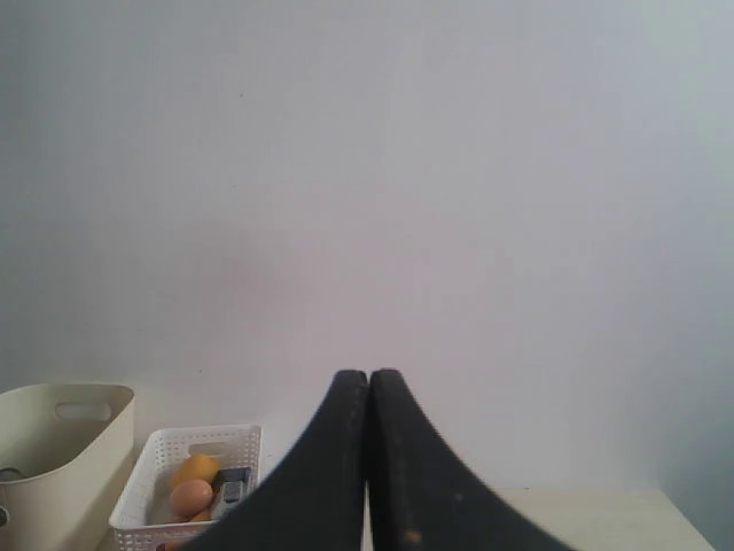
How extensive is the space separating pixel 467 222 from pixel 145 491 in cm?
52.2

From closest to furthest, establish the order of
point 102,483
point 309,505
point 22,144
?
point 309,505
point 102,483
point 22,144

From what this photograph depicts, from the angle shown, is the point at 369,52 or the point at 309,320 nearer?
the point at 369,52

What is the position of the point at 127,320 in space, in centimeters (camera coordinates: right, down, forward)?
(-31.6, 9.0, 76.0)

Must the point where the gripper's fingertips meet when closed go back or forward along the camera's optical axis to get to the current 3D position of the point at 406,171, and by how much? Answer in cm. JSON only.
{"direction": "forward", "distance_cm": 59.4}

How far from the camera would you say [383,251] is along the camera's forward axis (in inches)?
28.93

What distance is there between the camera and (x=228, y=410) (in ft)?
2.569

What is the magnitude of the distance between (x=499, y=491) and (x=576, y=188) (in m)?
0.424

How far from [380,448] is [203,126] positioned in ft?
2.230

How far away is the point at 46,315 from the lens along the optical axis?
762 mm

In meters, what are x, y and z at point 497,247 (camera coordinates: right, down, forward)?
(0.171, -0.008, 0.729)

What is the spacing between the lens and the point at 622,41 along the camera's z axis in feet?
2.231

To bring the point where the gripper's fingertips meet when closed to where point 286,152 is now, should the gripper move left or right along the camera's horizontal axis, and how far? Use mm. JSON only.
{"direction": "left", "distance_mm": 100}

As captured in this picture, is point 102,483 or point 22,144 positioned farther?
point 22,144

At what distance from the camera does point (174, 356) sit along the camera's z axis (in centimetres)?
76.9

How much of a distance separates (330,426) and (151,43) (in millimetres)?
712

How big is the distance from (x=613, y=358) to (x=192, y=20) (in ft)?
2.243

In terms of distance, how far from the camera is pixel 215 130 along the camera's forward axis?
2.332 ft

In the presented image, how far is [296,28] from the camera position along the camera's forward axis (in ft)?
2.245

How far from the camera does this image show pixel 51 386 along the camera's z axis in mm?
782

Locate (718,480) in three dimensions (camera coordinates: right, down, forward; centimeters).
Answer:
(48.6, 31.2, 78.2)

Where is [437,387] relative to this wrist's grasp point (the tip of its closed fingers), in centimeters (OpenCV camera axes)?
(9.8, 14.8, 64.7)

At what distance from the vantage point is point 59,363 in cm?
77.6

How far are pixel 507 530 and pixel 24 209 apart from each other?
816mm

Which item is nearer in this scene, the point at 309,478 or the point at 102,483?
the point at 309,478

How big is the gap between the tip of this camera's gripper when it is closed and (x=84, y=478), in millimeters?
612

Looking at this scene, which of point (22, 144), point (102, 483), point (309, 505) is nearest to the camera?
point (309, 505)
